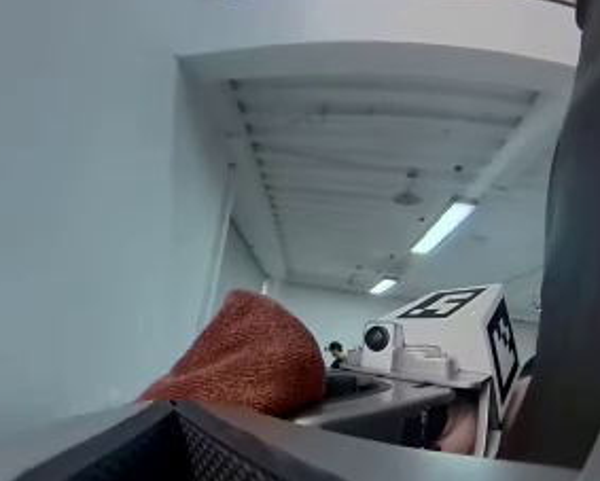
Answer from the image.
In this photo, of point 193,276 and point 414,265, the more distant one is point 414,265.
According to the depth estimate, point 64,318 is 0.7 m from the camera.
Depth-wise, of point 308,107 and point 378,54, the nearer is point 378,54.
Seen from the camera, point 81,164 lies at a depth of 0.8 m.
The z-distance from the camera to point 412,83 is 1.7 m.
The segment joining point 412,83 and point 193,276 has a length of 1.6 m.
